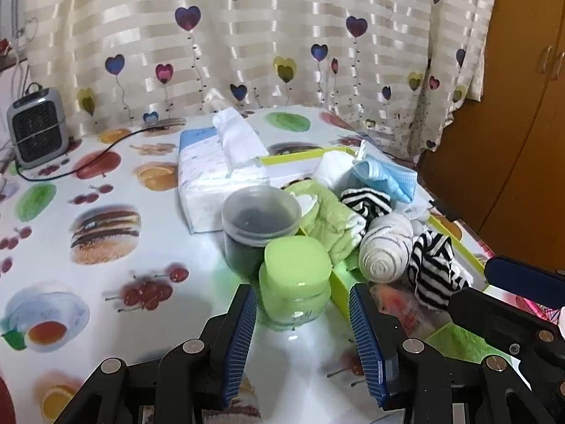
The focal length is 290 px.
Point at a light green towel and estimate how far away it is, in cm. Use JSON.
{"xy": [329, 221], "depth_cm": 25.8}
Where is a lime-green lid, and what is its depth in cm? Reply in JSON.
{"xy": [296, 261], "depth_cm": 20.4}
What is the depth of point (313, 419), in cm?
16.9
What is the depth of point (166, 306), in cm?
22.2
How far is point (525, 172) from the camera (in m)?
0.730
